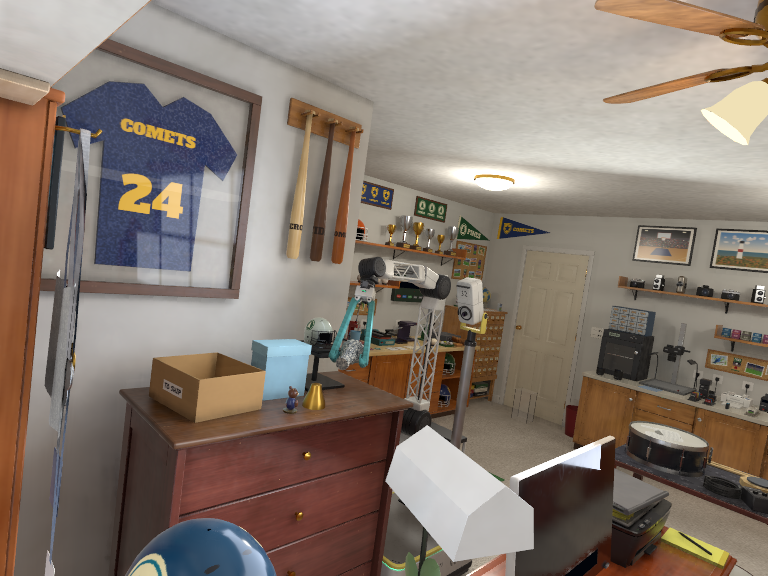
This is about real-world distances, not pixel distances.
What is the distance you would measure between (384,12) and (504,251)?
4.935 metres

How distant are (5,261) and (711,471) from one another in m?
2.982

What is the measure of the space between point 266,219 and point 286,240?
5.54 inches

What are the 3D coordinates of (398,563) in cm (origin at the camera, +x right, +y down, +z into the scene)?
(6.6, 125.7, 217.8)

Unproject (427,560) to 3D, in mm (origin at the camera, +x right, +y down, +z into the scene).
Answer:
(59, 372, 652)

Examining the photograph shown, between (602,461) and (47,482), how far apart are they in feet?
6.052

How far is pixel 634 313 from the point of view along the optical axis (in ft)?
15.477

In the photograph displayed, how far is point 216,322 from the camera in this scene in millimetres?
2042

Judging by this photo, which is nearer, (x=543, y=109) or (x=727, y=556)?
(x=727, y=556)

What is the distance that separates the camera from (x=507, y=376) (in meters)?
6.086

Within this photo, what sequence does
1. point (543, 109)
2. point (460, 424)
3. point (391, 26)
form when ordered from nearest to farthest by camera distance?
1. point (391, 26)
2. point (543, 109)
3. point (460, 424)

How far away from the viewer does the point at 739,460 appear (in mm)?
3819

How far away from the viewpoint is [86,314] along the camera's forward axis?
170.2 cm

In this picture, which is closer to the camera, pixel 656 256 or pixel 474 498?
pixel 474 498

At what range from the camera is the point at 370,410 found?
6.146ft

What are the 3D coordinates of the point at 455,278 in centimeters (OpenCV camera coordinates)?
(89.0, -11.8, 594.7)

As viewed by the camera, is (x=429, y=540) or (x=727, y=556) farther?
(x=429, y=540)

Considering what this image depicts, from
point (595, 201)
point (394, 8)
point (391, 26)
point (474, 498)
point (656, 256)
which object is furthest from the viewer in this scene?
point (656, 256)

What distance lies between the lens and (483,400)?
6.192m

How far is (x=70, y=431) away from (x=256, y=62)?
5.262 ft

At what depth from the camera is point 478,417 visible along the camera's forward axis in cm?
544.3

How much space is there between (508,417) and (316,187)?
4.256m

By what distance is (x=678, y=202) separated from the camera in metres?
3.976
